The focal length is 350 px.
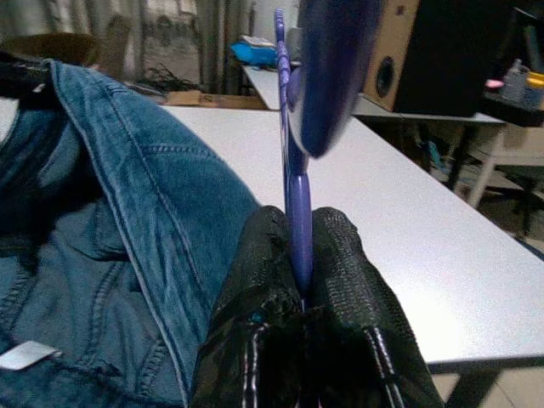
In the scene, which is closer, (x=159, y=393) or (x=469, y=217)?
(x=159, y=393)

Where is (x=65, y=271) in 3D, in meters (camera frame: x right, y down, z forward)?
(-0.159, 0.057, 0.263)

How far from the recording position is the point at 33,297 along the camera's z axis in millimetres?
244

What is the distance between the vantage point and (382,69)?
973mm

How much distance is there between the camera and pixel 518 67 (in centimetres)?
99.6

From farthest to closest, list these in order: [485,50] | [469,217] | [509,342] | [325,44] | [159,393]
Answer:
[485,50] → [469,217] → [509,342] → [159,393] → [325,44]

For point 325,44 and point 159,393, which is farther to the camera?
point 159,393

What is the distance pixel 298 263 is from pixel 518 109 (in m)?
1.121

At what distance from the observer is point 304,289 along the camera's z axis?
6.9cm

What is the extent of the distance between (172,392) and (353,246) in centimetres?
17.8

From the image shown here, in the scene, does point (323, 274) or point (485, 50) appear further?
point (485, 50)

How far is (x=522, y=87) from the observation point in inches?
38.63

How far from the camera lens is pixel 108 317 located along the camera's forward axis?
0.231m

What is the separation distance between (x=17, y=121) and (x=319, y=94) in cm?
26.5

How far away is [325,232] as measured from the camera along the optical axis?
3.04 inches

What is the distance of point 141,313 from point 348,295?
0.696 ft

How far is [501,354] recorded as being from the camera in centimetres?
26.2

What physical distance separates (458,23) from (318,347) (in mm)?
1025

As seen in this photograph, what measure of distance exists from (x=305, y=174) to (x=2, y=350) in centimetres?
23.9

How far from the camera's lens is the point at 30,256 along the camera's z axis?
27.0 centimetres

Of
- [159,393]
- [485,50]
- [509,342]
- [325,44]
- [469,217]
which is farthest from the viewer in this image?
[485,50]

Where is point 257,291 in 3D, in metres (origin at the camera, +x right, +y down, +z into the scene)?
(-0.002, 0.016, 0.060)

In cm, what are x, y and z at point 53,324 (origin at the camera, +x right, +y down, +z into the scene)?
(-14.7, 8.4, 22.8)
